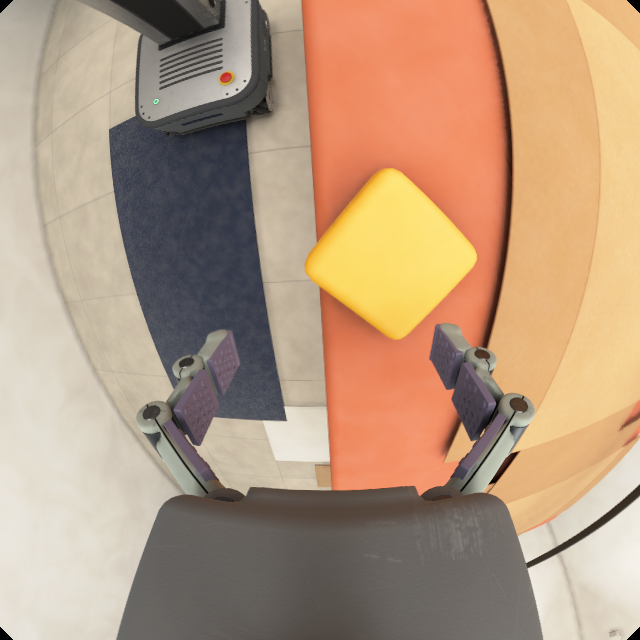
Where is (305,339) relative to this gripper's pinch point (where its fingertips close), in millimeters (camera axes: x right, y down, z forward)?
(-70, 71, 1007)

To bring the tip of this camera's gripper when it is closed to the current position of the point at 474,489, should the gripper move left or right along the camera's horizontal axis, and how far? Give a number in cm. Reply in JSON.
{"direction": "right", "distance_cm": 3.7}

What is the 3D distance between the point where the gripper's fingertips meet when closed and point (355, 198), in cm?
9.8

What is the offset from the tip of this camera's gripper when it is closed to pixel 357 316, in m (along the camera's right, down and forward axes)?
(0.025, -0.016, 0.093)

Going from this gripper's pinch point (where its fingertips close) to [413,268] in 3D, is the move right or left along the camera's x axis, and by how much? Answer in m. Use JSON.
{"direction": "right", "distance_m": 0.057}

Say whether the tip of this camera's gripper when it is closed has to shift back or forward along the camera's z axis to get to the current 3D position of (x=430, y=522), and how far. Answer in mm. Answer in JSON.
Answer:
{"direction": "back", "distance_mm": 103}

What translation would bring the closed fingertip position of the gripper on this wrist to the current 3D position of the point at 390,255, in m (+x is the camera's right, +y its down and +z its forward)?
(0.040, -0.056, 0.031)

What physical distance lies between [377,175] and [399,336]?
0.392ft

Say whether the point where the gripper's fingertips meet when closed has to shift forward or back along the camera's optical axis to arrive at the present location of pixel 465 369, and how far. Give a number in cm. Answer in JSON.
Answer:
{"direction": "back", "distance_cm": 4.2}

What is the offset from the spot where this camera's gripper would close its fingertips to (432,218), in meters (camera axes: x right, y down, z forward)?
(0.067, -0.080, 0.017)

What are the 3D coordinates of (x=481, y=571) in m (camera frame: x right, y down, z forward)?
(0.027, 0.042, 0.024)

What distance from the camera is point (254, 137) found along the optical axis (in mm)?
765

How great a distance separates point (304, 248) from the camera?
95.9 centimetres

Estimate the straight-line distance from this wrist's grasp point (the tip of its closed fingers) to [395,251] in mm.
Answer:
78

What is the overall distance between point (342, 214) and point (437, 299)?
0.092 m

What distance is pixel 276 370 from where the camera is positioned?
1221mm

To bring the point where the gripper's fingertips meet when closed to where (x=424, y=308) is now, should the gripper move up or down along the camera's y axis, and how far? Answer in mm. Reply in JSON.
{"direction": "up", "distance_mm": 21}

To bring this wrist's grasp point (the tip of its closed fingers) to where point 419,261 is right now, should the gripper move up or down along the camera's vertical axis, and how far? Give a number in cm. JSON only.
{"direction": "up", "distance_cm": 5.3}

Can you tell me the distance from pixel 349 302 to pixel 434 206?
90 millimetres

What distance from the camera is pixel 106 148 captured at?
73.2 centimetres
